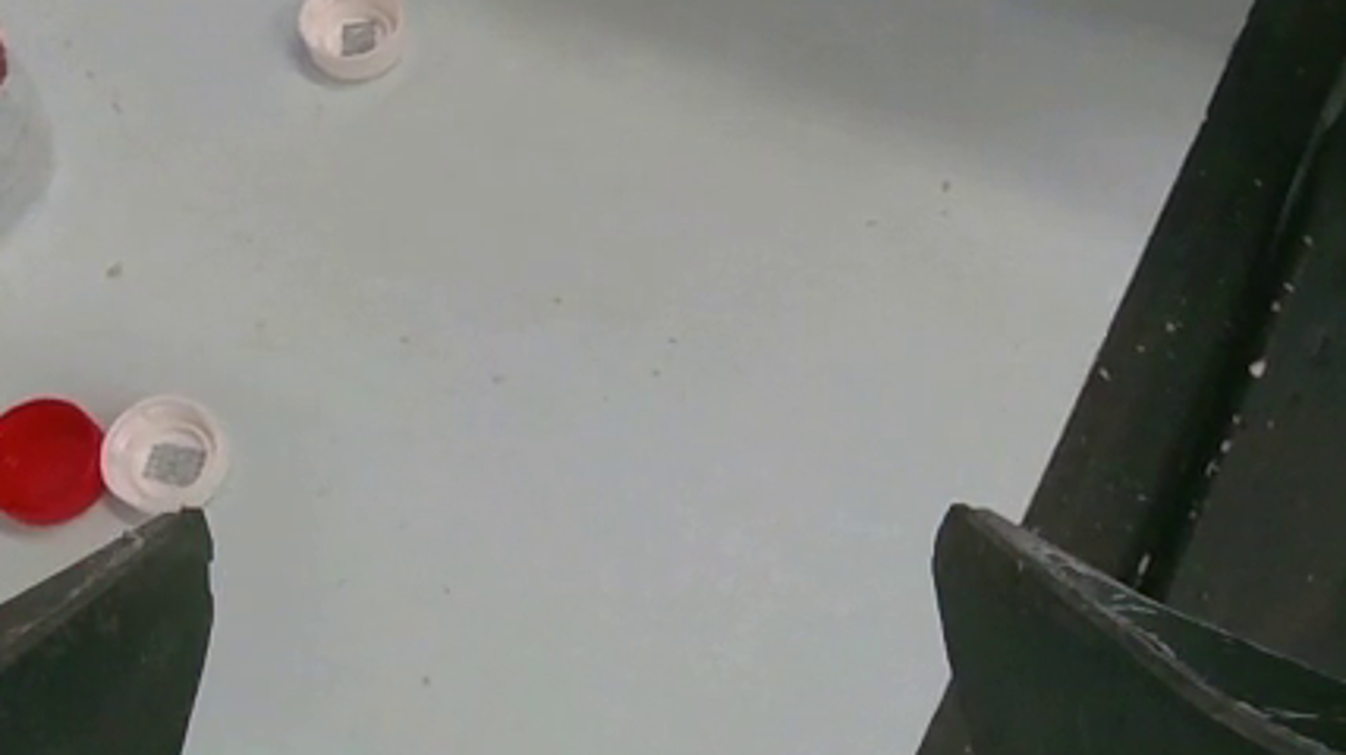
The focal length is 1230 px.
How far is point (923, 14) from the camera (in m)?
0.371
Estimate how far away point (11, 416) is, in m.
0.316
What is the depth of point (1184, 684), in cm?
9.2
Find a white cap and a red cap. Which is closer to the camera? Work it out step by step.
White cap: at (350, 23), depth ≈ 37.2 cm
Red cap: at (36, 467), depth ≈ 31.4 cm
Compare the depths: 31.4 < 37.2
Closer to the camera: red cap
